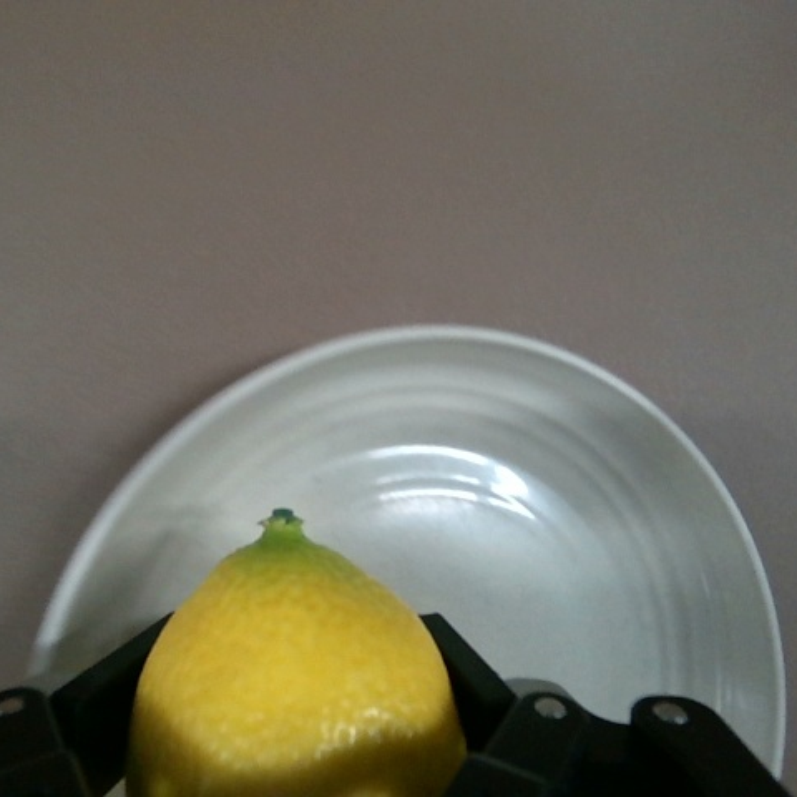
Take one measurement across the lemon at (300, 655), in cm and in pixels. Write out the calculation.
Actual size ≈ 5.2 cm
Edge pixels: (150, 655), (440, 655)
Size in the image = 440 - 150 = 290 px
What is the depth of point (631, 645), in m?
0.188
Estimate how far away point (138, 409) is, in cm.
16.7
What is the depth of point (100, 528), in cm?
14.1
